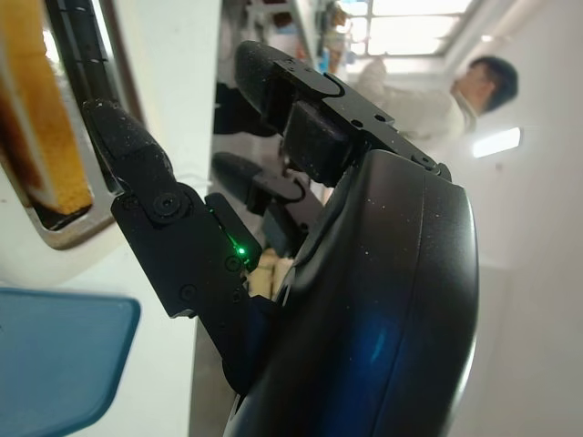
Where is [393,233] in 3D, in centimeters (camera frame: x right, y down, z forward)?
(2.5, 0.4, 6.2)

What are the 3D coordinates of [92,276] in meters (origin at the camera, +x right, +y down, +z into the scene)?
(-0.242, 0.077, 0.346)

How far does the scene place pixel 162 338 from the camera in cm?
50.7

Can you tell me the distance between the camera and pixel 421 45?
4162 mm

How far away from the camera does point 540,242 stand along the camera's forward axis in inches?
113.86

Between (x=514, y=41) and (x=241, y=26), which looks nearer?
(x=241, y=26)

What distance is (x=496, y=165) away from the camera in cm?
329.4

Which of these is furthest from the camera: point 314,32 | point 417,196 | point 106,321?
point 314,32

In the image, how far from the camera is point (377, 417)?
0.048 m

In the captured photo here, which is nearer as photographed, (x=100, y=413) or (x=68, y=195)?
(x=68, y=195)

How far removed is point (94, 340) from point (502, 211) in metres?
3.967

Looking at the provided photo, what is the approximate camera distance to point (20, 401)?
26.7 cm

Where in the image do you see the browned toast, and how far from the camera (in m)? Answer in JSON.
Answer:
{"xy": [36, 109], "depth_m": 0.132}

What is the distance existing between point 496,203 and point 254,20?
3.389 meters

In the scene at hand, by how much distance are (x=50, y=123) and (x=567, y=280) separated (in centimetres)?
403.6

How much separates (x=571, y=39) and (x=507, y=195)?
1741 millimetres

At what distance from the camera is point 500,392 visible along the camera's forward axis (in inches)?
117.55

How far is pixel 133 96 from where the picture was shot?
0.594 ft
